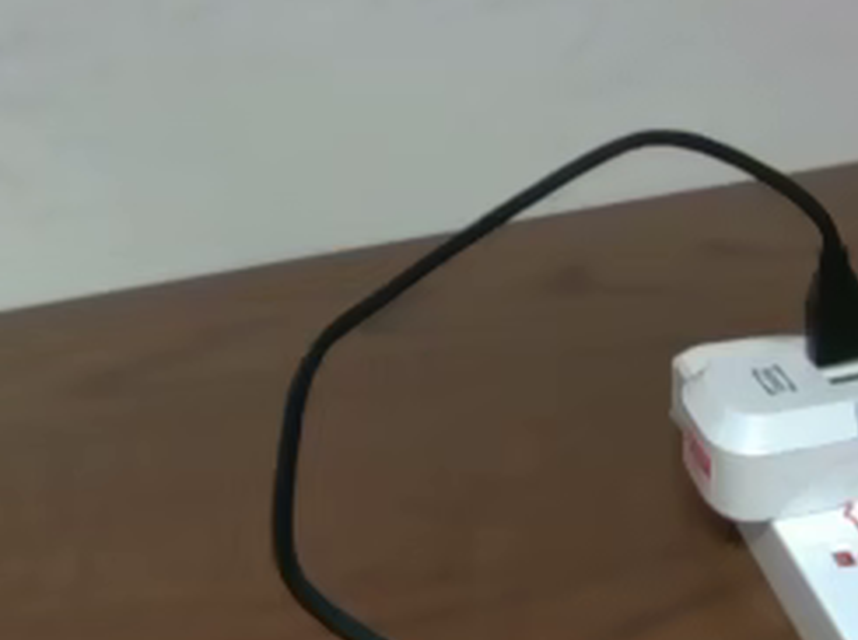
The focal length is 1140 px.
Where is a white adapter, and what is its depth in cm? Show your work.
Pixel: (803, 431)
Edges: (795, 338), (821, 508)
Span in pixels = sqrt((821 - 795)^2 + (508 - 338)^2) = 172 px
True span: about 5.3 cm
Distance = focal length * true span / span in pixels = 1140 * 5.3 / 172 = 35.1 cm
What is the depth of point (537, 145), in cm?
58.9
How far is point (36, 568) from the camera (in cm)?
42.4
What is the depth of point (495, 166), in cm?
59.4
